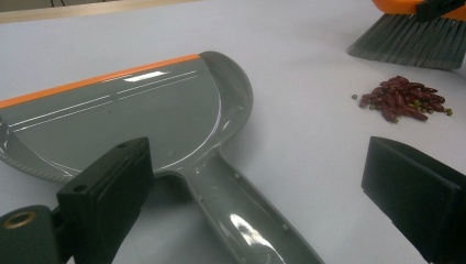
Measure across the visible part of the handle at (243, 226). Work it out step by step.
Physical size ≈ 2.7 cm
Endpoints: (225, 245), (268, 203)
Apparent size = √((268 − 225)² + (245 − 203)²) = 60 px
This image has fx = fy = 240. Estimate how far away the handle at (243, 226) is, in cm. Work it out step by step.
Distance from the camera = focal length × physical size / apparent size = 240 × 2.7 / 60 = 10.8 cm
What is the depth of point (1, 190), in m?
0.143
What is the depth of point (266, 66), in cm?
27.3
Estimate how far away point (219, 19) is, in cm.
34.8
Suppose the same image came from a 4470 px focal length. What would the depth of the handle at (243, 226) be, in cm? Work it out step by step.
Distance from the camera = focal length × physical size / apparent size = 4470 × 2.7 / 60 = 201.2 cm
